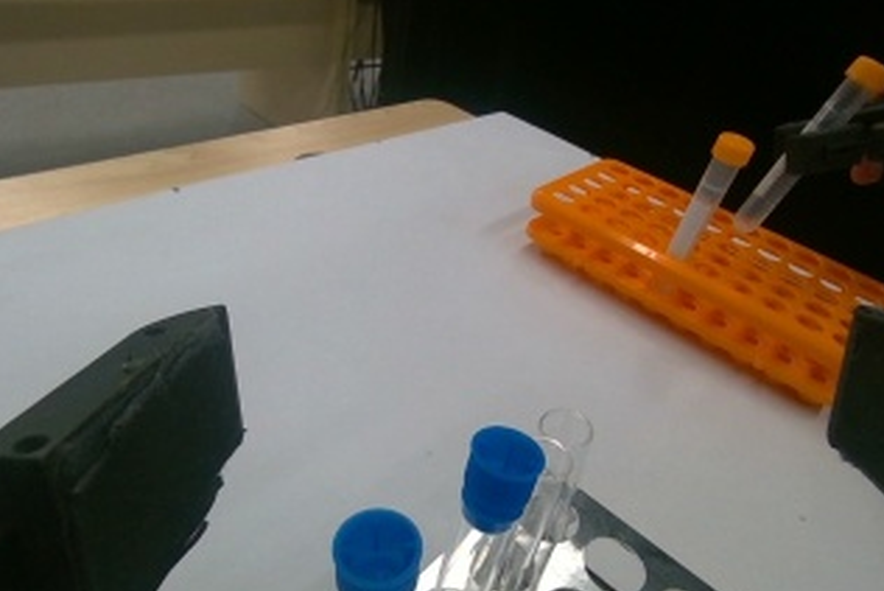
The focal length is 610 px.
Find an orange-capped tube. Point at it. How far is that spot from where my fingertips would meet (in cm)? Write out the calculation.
Where the fingertips would meet: pixel (524, 327), depth ≈ 11.2 cm
Orange-capped tube: pixel (731, 147), depth ≈ 34.3 cm
Ahead = object depth - fingertip depth = 34.3 - 11.2 = 23.1 cm
Right of the fingertips ≈ 13.8 cm
Down from the fingertips ≈ -9.8 cm
Straight-line distance = √(ahead² + right² + down²) = √(23.1² + 13.8² + (-9.8)²) = 28.6 cm
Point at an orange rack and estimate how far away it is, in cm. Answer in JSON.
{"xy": [759, 295], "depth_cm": 37.9}
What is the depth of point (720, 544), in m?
0.283
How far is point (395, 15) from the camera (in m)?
1.451
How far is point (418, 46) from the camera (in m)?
1.475
